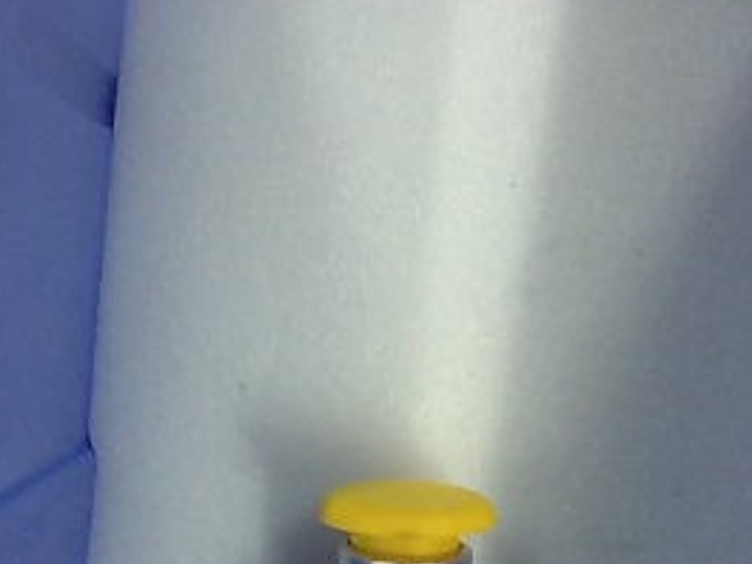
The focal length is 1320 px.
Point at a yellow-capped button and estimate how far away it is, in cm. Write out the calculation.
Location: (394, 519)
Edge pixels: (322, 513), (489, 527)
Size in the image = √((489 − 322)² + (527 − 513)²) = 168 px
Real size ≈ 3.5 cm
Depth = focal length × real size / size in the image = 1320 × 3.5 / 168 = 27.5 cm
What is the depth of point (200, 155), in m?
0.299
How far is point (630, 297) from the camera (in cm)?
30.0
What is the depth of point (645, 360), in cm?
30.1
